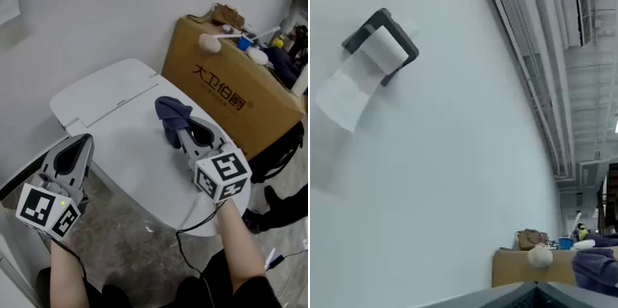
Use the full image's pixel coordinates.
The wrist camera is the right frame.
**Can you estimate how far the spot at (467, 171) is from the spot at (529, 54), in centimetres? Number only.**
188.9

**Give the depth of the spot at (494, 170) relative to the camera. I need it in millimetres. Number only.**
1032

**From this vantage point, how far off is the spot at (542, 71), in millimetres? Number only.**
2070

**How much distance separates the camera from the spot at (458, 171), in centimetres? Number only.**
74.7

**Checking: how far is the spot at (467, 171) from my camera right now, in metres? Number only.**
0.799

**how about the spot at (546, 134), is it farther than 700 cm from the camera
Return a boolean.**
False

